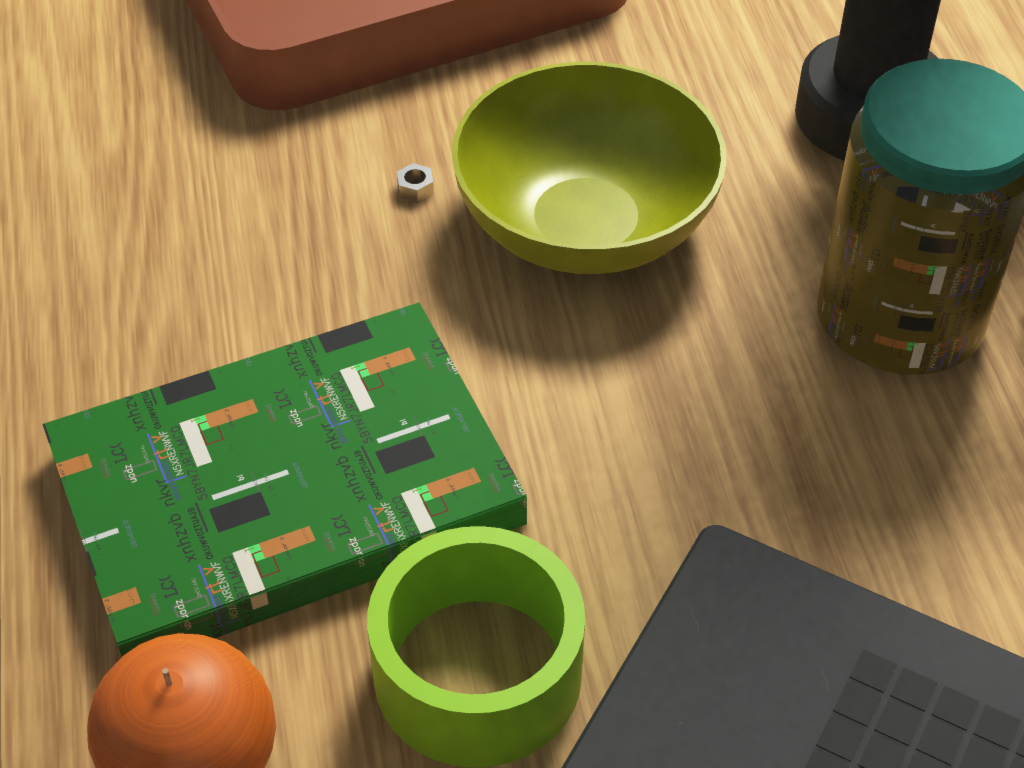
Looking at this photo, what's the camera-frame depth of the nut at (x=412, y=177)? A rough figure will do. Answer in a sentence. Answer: I'd say 974 mm.
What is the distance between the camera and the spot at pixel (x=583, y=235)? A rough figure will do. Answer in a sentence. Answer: The camera is 945 mm from the spot at pixel (x=583, y=235).
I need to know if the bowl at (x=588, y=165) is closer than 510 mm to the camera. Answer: No
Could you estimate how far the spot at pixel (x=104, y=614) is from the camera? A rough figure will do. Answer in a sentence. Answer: I'd say 794 mm.
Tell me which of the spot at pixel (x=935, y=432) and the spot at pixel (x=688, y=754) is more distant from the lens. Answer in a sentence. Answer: I think the spot at pixel (x=935, y=432).
